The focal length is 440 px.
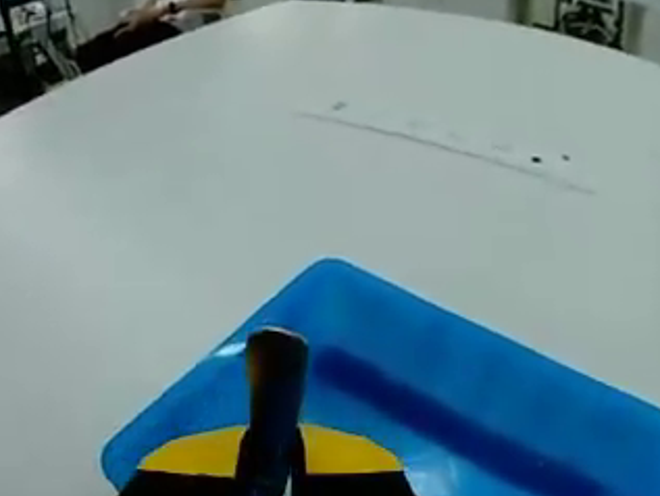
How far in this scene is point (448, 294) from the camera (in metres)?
0.236

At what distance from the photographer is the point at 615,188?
308mm

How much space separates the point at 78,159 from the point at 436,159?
0.334 meters

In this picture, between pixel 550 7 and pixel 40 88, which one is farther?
pixel 550 7

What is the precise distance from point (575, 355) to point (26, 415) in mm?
281

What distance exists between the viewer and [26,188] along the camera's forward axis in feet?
1.110

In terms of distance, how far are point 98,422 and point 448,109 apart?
1.310ft

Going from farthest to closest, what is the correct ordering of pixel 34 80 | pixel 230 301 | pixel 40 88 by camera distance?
pixel 40 88
pixel 34 80
pixel 230 301

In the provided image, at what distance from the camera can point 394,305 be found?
16.7cm

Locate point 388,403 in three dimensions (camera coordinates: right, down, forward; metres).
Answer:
(0.026, 0.067, 0.182)

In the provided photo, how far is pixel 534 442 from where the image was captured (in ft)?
0.499

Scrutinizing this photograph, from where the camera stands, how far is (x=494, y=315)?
0.731 feet

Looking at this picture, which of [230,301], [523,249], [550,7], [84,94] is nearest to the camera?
[230,301]

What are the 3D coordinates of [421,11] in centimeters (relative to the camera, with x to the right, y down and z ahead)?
(20.4, -47.9, 80.1)

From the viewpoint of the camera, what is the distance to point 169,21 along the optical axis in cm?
169.0

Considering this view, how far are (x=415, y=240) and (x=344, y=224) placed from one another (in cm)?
4.7

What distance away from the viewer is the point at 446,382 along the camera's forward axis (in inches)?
6.63

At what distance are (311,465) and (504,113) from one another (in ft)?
1.358

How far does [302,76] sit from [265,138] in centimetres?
16.9

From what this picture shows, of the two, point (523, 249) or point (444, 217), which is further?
point (444, 217)

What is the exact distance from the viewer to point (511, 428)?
0.157m

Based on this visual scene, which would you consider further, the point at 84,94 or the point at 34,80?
the point at 34,80

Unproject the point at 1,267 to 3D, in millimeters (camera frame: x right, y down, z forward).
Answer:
(-236, 20, 254)
